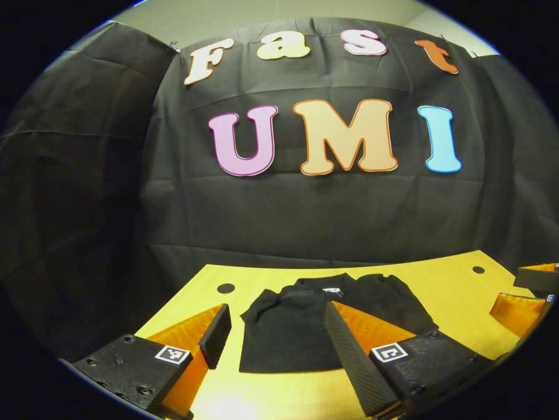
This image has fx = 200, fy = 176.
Query: What's the camera's distance to the spot at (385, 161) (millimeters)? Just the number.
Result: 584
Query: Please determine how far apart the spot at (252, 186) and the spot at (148, 187) are. Report lengths in millimeters. Just the number.
Result: 505
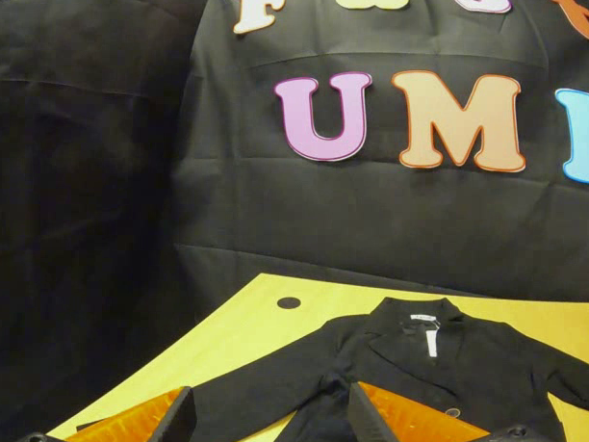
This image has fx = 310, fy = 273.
Query: What's the camera's distance to the spot at (186, 169) (millimeters)? Just the number.
Result: 985
Query: Please determine how far apart the yellow wooden table at (252, 329) and the black long-sleeved coat at (416, 358) are. Report lengths in millimeters. Just the number.
Result: 293
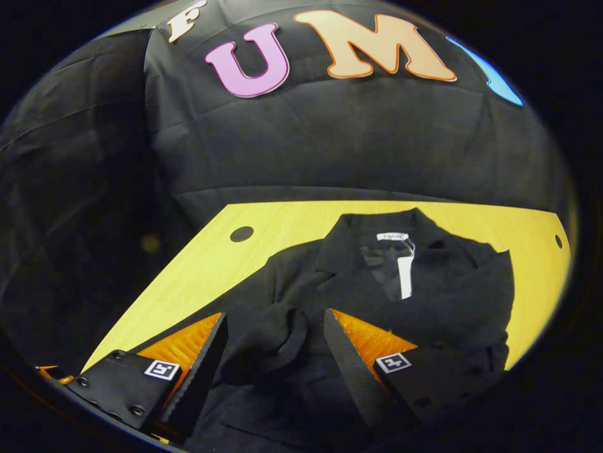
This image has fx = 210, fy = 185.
Query: What's the camera's distance to the pale yellow wooden table at (274, 233) (millimeters)? Just the number.
Result: 353
Query: Please determine how far apart the pale yellow wooden table at (274, 233) and the spot at (211, 205) are. Report lengths in millimeters. Just the number.
Result: 542
